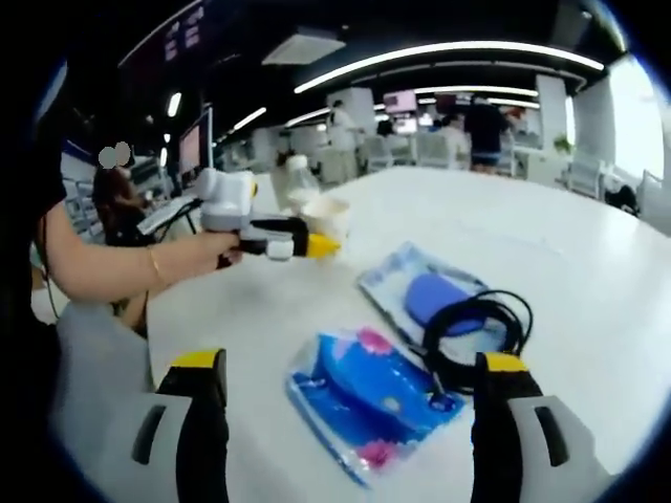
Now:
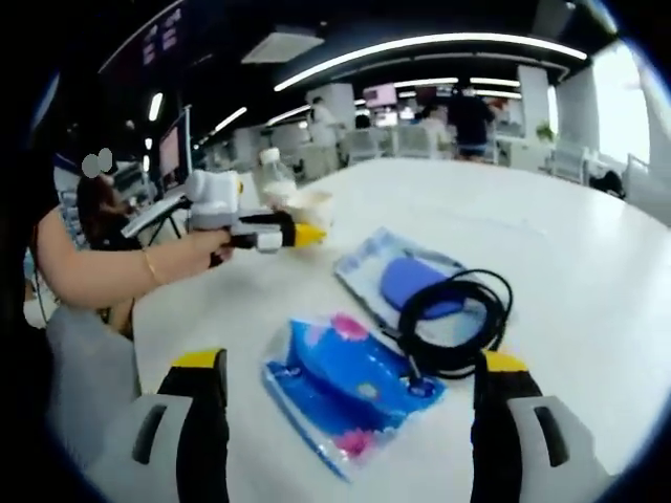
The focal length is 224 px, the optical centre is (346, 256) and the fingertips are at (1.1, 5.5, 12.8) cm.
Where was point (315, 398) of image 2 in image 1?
[340, 410]
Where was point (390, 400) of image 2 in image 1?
[412, 414]
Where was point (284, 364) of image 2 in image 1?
[310, 375]
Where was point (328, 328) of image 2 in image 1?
[354, 342]
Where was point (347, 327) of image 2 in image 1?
[372, 341]
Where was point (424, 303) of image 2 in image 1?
[447, 320]
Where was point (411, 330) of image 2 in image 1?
[435, 347]
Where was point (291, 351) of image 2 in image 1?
[318, 363]
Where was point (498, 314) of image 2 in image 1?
[517, 333]
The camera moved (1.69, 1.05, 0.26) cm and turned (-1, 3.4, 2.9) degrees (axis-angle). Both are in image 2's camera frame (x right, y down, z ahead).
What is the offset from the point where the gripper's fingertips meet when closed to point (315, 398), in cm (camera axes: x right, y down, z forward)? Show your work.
Same point in image 1: (340, 410)
Lens distortion: too large to triangulate
Depth by eye ≈ 15.3 cm
Right of the camera ≈ -2.5 cm
Down from the camera ≈ 11.5 cm
Offset = (right, down, depth) - fingertips = (-2.5, 11.5, 15.3) - (1.1, 5.5, 12.8) = (-3.6, 6.0, 2.5) cm
Between the fingers? no
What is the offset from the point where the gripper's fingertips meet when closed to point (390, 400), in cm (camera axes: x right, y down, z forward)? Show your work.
Same point in image 1: (412, 414)
Lens distortion: too large to triangulate
Depth by eye ≈ 13.5 cm
Right of the camera ≈ 3.2 cm
Down from the camera ≈ 10.5 cm
Offset = (right, down, depth) - fingertips = (3.2, 10.5, 13.5) - (1.1, 5.5, 12.8) = (2.1, 5.0, 0.7) cm
Between the fingers? no
